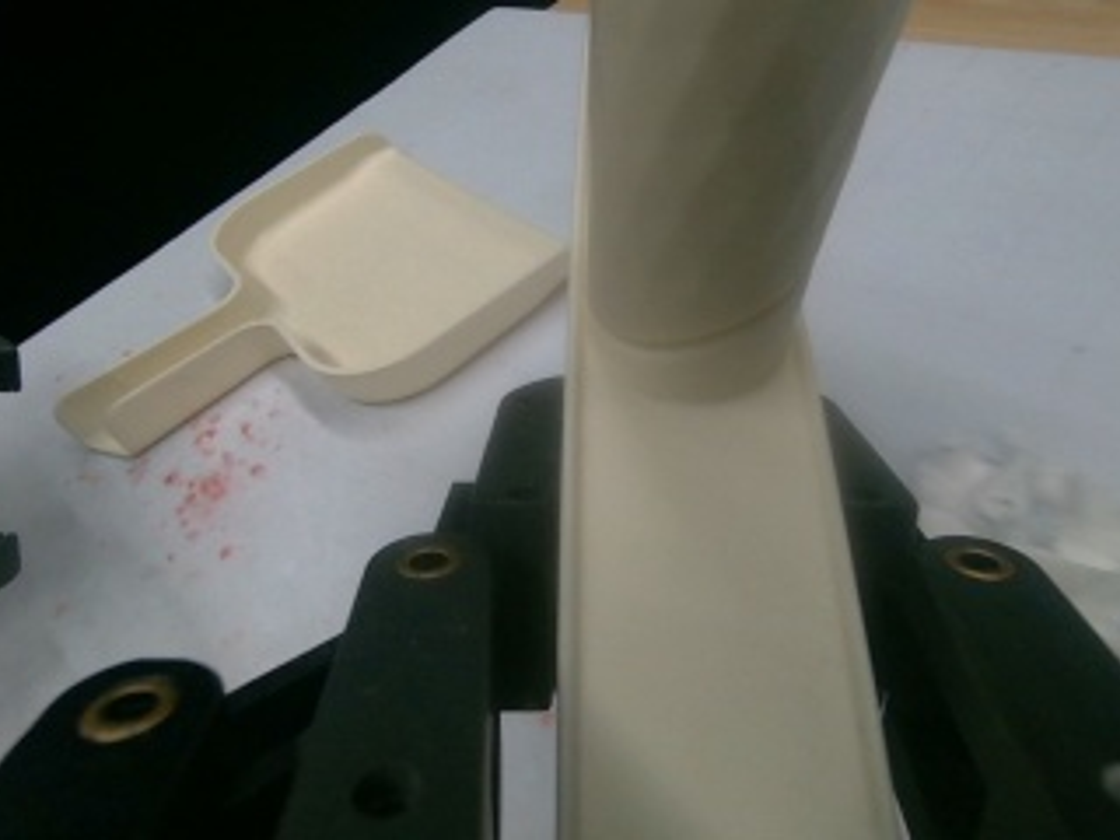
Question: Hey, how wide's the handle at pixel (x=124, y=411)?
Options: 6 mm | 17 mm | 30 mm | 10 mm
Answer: 30 mm

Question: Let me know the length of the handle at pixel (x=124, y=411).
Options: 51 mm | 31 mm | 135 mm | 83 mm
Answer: 83 mm

